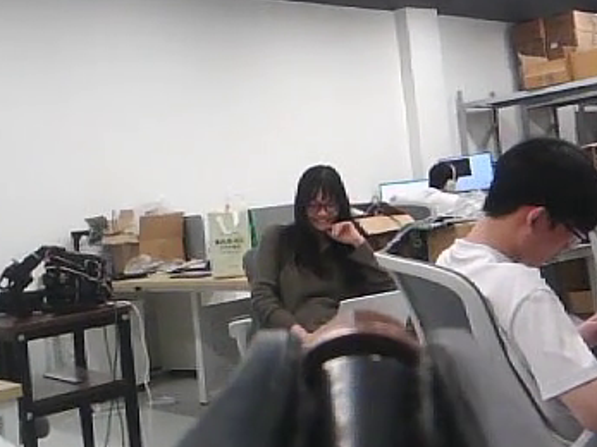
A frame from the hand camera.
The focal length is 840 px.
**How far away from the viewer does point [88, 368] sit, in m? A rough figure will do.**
2.53 meters.

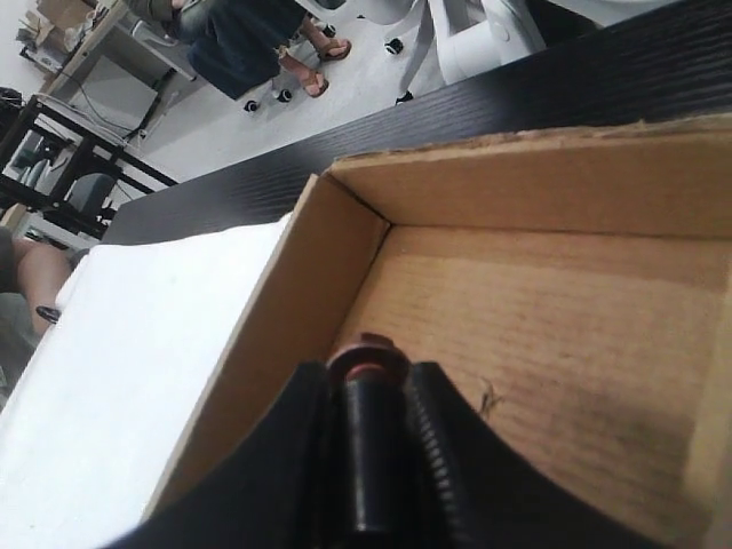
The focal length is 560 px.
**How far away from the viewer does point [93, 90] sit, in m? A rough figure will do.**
5.06 meters.

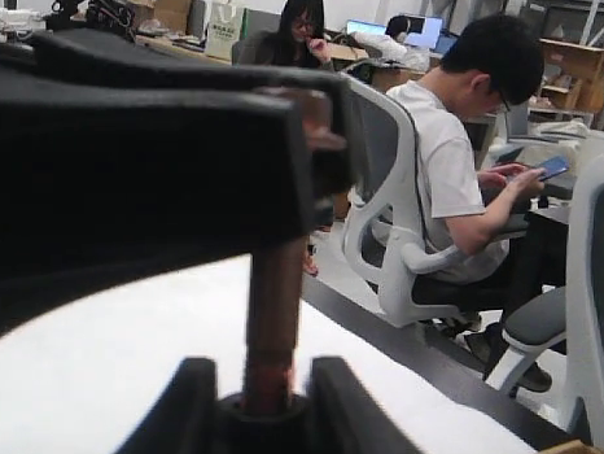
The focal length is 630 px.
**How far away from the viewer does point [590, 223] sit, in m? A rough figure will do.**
0.75 meters.

